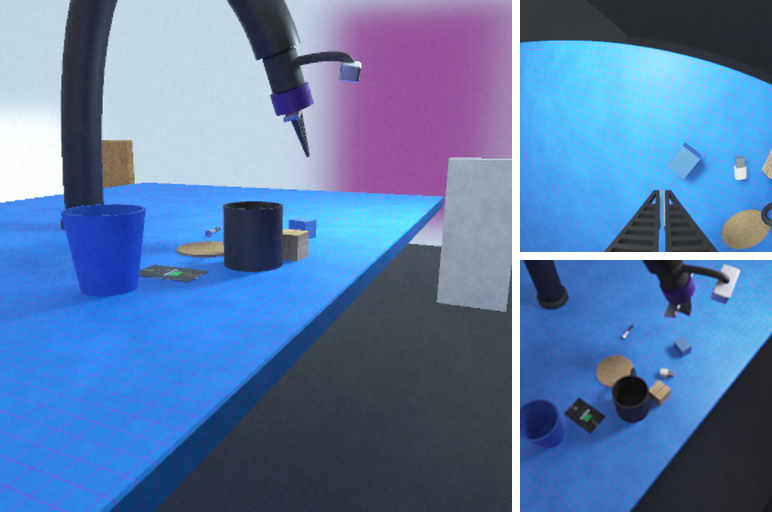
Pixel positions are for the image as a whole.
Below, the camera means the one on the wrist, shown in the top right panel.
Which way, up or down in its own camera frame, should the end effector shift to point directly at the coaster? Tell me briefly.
Go down to aim at the coaster.
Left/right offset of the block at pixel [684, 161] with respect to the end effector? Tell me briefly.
It comes to 0.030 m to the right.
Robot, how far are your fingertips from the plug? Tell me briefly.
Distance is 0.148 m.
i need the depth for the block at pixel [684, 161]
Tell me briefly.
Looks like 0.228 m.
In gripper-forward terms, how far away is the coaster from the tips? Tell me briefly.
Something like 0.059 m.
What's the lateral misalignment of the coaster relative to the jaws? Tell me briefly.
Approximately 0.149 m to the right.
